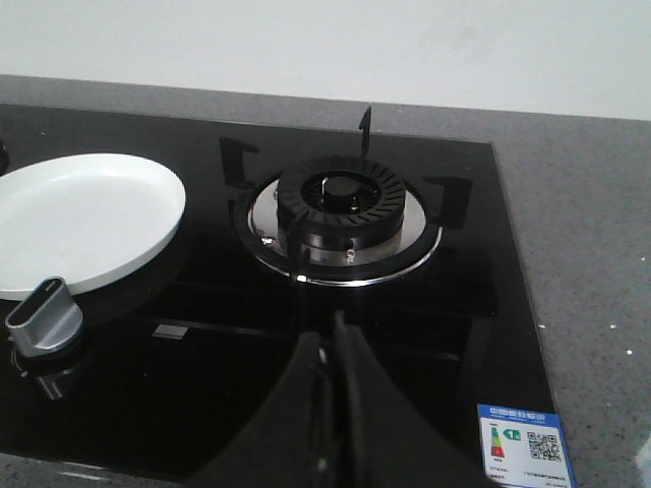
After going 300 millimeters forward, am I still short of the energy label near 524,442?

No

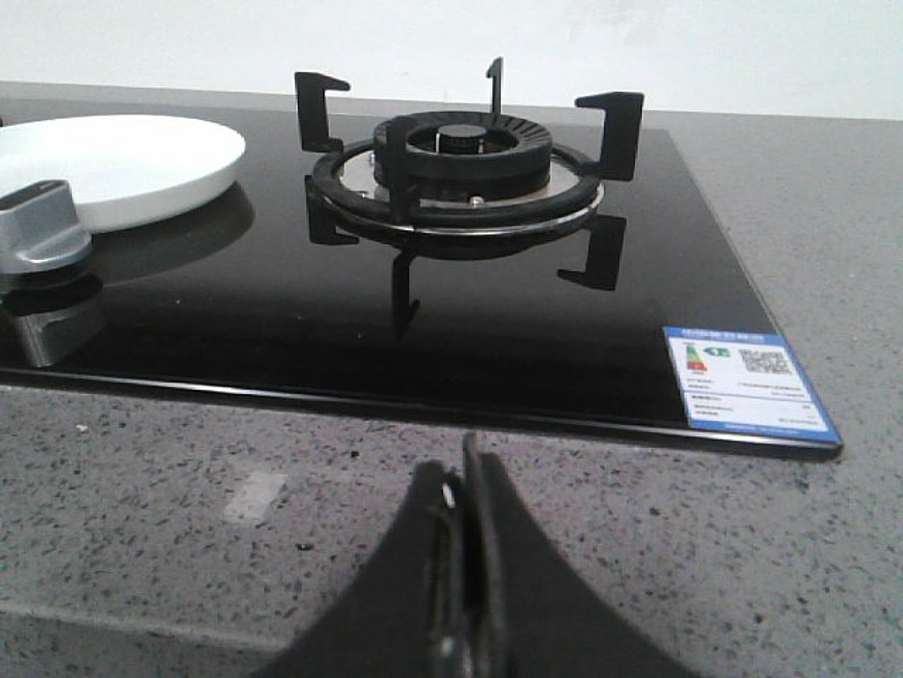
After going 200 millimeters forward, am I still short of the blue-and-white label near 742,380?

No

